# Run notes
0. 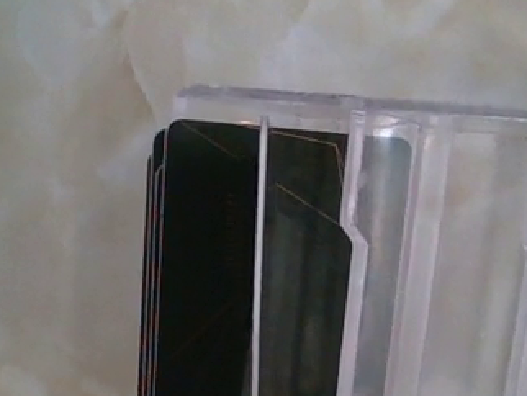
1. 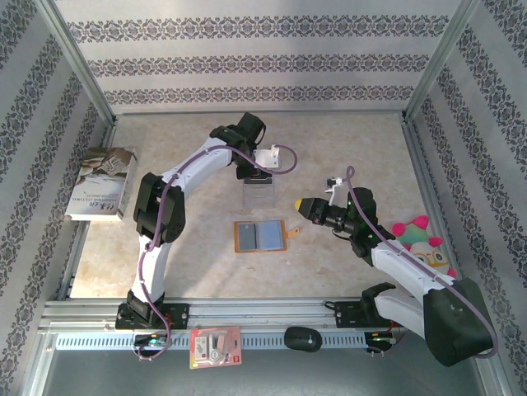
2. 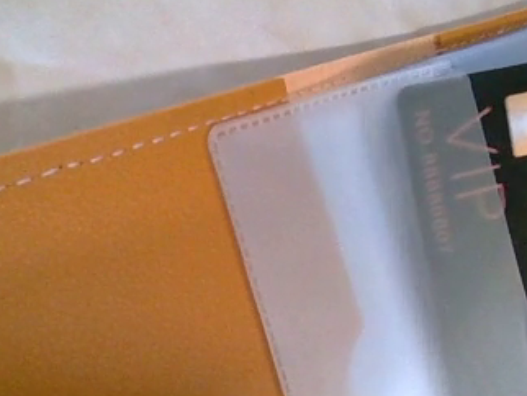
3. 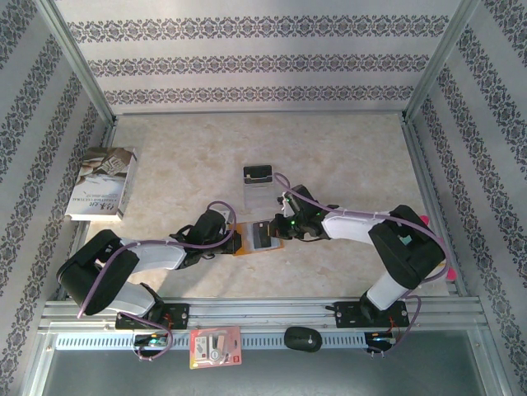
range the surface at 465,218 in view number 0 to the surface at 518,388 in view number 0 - 48 mm.
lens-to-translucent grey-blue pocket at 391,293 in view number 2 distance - 104 mm.
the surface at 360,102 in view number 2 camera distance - 107 mm.
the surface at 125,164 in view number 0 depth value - 197 mm.
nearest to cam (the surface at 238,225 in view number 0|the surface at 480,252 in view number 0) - The surface at 238,225 in view number 0.
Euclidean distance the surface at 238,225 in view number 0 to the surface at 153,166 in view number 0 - 19 mm.
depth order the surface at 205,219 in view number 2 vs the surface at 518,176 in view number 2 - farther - The surface at 518,176 in view number 2.
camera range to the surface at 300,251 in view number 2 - 97 mm.
